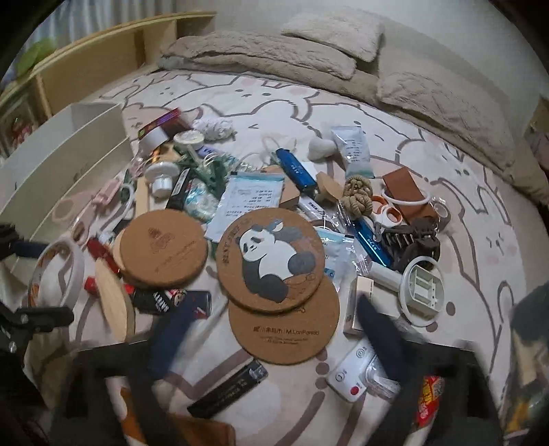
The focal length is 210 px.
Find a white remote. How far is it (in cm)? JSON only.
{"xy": [346, 380], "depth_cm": 14.9}
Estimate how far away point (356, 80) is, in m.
0.547
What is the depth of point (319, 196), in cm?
27.2
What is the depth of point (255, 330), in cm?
16.9
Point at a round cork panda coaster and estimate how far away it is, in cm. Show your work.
Pixel: (269, 256)
Edges: (216, 260), (324, 260)
Apparent size = 324 − 216 = 108 px
Physical size ≈ 9.6 cm
Distance = focal length × physical size ÷ apparent size = 210 × 9.6 ÷ 108 = 18.7 cm
